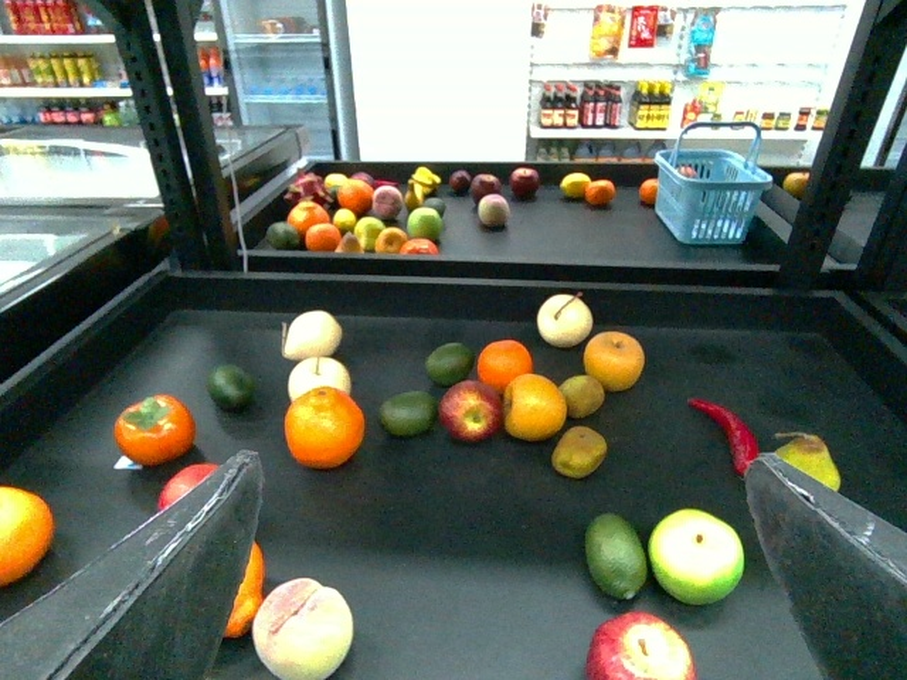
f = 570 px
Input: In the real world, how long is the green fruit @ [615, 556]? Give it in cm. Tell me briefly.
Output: Roughly 8.5 cm at its longest.
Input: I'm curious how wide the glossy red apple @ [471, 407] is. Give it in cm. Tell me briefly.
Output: Something like 8.4 cm.
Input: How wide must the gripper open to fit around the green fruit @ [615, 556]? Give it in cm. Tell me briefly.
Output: Best guess: 5.7 cm.
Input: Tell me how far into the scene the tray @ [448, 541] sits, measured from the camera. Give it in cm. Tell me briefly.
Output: 61.5 cm.
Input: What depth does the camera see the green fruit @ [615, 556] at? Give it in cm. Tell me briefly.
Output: 55.0 cm.
